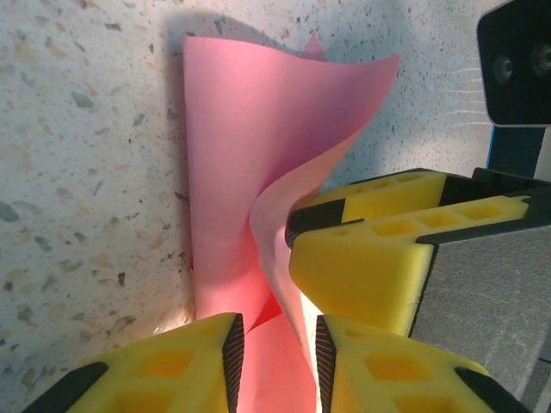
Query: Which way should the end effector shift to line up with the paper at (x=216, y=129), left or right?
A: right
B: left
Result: B: left
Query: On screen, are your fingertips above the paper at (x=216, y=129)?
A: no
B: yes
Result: A: no
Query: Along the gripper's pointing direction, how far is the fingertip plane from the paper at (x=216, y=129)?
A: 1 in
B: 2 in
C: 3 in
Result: A: 1 in
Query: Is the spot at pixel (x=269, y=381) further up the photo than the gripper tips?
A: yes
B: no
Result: B: no
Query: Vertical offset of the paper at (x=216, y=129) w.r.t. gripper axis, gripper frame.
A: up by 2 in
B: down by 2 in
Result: A: up by 2 in
